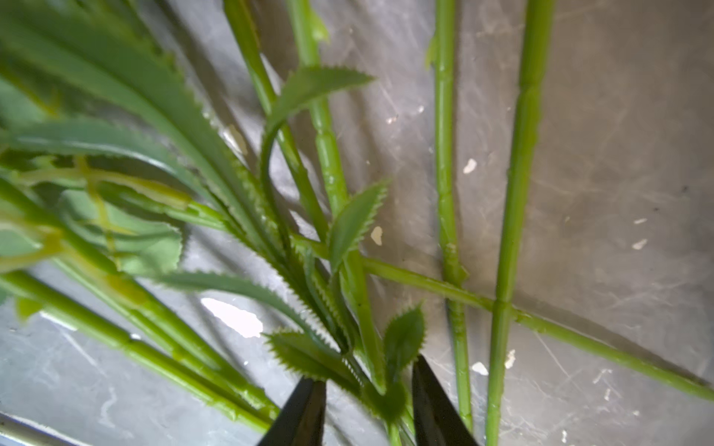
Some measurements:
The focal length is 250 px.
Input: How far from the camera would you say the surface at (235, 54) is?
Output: 0.070 metres
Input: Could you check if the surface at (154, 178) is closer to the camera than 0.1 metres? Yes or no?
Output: Yes
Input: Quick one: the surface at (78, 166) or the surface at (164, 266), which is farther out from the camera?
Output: The surface at (164, 266)
